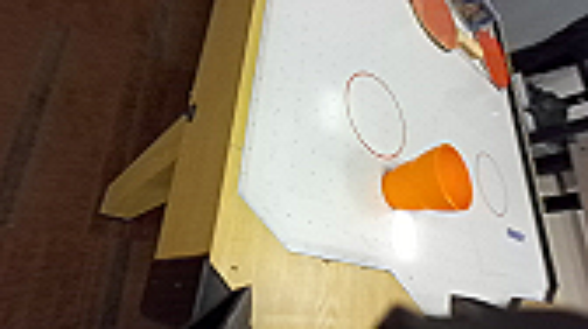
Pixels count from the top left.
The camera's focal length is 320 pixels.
The real width of the tipped orange plastic cup at (428, 180) is roughly 6.2 centimeters.
In real life, the tipped orange plastic cup at (428, 180) is about 10.0 centimeters long.
